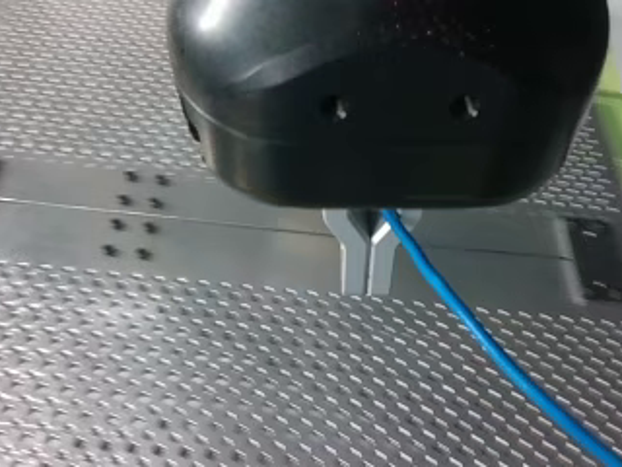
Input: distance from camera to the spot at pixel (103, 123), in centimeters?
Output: 64.6
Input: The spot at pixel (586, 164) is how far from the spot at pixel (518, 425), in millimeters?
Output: 335
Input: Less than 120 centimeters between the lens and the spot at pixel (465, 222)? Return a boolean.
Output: True
